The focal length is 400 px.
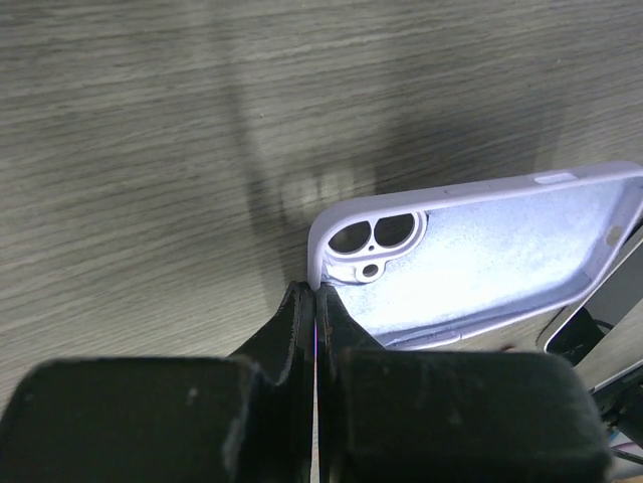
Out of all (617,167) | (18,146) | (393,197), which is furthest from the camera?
(617,167)

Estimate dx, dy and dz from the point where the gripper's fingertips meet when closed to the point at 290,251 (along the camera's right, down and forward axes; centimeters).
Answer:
(-1.0, -1.5, 1.2)

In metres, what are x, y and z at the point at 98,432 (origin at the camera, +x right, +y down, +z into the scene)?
(-0.017, 0.014, 0.030)

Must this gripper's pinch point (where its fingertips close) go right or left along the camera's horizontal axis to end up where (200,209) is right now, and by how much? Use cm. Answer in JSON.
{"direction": "left", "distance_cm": 3.9}

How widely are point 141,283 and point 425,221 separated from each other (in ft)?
0.344

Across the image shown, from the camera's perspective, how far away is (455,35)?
0.149 m

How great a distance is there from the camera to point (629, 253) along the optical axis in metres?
0.273

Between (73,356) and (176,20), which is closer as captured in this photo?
(176,20)

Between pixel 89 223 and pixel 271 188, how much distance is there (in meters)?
0.061

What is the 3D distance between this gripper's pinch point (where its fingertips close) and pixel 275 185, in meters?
0.042

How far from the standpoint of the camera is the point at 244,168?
0.452 feet

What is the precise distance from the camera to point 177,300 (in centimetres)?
14.9

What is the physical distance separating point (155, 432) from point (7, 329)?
0.134m

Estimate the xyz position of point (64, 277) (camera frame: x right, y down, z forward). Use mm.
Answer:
(-85, 11, 128)

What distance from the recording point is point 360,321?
16.3 cm

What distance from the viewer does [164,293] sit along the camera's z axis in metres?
0.146

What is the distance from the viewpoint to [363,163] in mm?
157

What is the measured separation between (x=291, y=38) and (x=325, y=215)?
2.26 inches

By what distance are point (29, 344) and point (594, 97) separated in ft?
0.884

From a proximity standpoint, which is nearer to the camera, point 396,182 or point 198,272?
point 198,272

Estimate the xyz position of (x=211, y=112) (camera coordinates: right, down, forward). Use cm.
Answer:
(-3.5, -4.2, 12.5)

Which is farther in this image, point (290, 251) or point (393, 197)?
point (290, 251)

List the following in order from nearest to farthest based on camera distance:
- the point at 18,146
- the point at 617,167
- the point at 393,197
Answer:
1. the point at 18,146
2. the point at 393,197
3. the point at 617,167

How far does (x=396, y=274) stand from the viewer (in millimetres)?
154

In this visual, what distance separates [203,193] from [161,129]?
25 mm

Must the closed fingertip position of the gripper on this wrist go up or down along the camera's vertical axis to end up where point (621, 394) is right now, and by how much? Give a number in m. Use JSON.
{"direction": "down", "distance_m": 0.139}

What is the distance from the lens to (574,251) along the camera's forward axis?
7.34 inches
